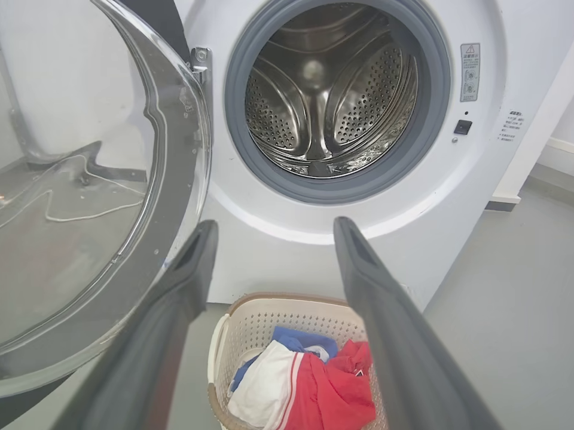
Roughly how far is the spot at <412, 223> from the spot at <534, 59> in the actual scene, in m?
0.300 meters

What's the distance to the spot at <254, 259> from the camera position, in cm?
59.0 centimeters

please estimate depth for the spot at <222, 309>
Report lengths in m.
0.682 meters

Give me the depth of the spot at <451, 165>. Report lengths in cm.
49.3 centimeters

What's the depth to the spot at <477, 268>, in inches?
36.2 inches

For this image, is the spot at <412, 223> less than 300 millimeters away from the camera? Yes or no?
no

